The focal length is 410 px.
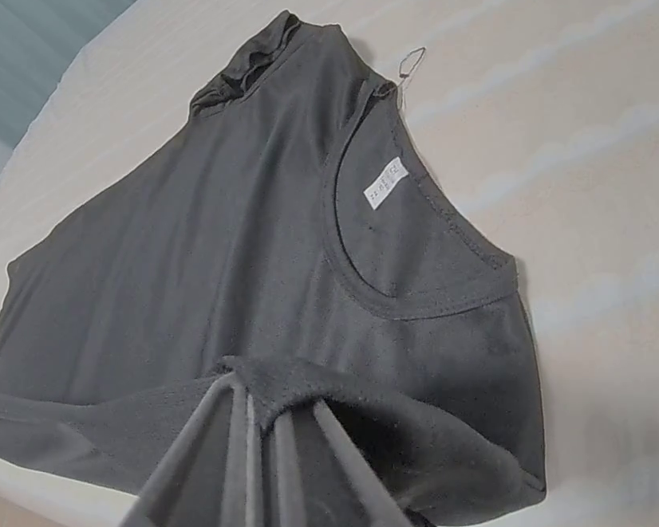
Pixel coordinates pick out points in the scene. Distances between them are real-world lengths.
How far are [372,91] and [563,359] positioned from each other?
0.714 feet

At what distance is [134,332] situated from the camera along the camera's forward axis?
1.046 ft

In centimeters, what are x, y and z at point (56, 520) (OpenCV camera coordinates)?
(-22.8, 24.8, 30.5)

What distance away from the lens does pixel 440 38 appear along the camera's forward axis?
11.44 inches

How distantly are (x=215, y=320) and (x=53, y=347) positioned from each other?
0.23 metres

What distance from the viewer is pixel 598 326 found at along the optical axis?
170 millimetres

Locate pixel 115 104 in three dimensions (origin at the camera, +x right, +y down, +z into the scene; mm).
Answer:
(-396, -286, 657)

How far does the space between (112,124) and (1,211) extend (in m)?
0.46

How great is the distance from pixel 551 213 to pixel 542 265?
2.8 centimetres

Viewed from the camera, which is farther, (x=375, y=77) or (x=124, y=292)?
(x=124, y=292)

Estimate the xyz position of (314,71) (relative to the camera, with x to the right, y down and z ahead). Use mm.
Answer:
(-9, -164, 333)

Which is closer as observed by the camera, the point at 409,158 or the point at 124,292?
the point at 409,158

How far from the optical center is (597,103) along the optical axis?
0.20 m

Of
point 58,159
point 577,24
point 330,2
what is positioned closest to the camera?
point 577,24

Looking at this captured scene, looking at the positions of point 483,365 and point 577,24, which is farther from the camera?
point 577,24

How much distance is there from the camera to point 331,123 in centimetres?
30.8

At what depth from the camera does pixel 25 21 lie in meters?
1.44

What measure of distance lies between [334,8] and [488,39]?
0.20 m

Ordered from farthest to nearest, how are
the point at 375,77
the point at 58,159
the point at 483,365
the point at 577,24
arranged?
the point at 58,159
the point at 375,77
the point at 577,24
the point at 483,365

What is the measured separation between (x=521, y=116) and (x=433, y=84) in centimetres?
7.4

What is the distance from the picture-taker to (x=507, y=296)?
0.19 m

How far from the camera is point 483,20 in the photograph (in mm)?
275

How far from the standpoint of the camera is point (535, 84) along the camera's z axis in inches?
9.13
